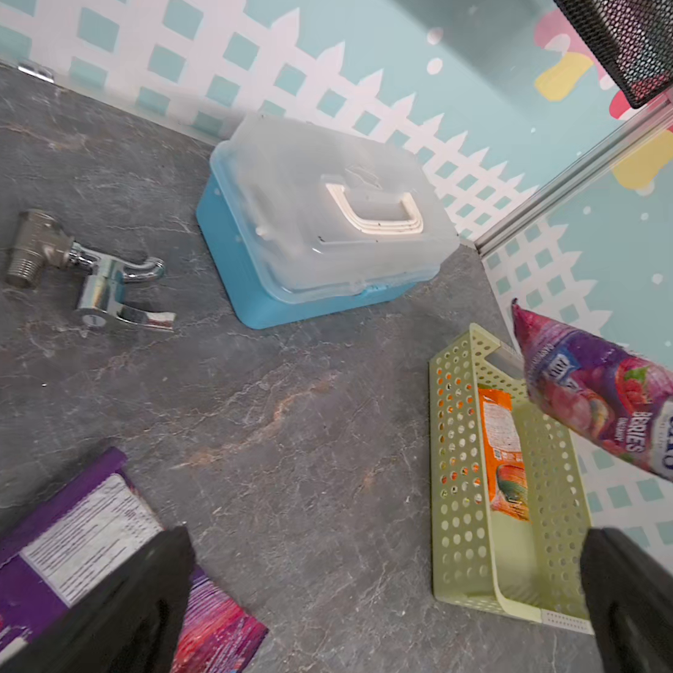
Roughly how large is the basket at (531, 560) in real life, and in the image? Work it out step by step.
True size ≈ 30.0 cm
Edge pixels: (507, 347), (513, 616)
Size in the image = √((513 - 507)² + (616 - 347)²) = 269 px
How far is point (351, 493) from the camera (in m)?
0.40
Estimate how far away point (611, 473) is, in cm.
70.2
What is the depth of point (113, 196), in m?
0.37
